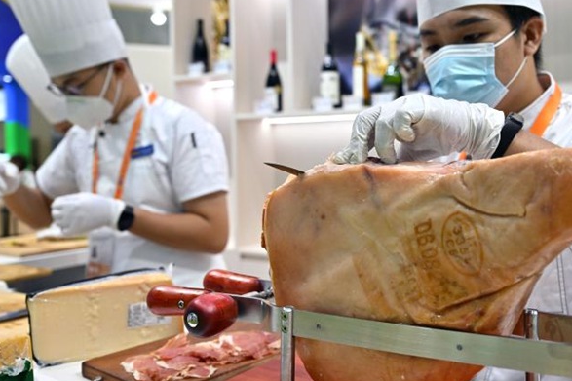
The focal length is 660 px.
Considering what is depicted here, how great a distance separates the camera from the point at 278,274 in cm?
108

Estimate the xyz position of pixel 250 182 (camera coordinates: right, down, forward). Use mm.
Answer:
(-218, -51, 4178)

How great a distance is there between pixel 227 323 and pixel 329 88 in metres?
2.75

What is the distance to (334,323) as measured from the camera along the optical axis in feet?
3.24

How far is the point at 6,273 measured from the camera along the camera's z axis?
3.04 meters

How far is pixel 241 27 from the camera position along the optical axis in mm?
4086

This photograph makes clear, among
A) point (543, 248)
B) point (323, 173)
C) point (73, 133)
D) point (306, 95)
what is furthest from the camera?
point (306, 95)

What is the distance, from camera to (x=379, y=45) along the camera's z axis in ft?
12.3

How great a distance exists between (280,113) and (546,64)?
149 centimetres

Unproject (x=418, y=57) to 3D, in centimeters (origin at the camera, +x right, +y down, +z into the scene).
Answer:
(73, -73, 354)

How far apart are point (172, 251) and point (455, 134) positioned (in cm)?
187

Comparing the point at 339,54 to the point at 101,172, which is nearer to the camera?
the point at 101,172

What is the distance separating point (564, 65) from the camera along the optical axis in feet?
10.2

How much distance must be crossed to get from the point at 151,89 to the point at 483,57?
184 cm

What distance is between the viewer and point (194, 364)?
4.39 ft

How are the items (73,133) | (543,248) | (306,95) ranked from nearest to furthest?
(543,248), (73,133), (306,95)

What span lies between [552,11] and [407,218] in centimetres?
265

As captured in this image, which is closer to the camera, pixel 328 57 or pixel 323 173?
pixel 323 173

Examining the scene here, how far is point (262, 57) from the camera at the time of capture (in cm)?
422

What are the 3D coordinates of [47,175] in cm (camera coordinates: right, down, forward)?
(-113, -7, 323)

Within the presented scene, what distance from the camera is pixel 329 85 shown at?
12.2 feet

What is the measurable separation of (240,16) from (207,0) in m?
0.60

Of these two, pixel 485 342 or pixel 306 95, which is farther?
pixel 306 95
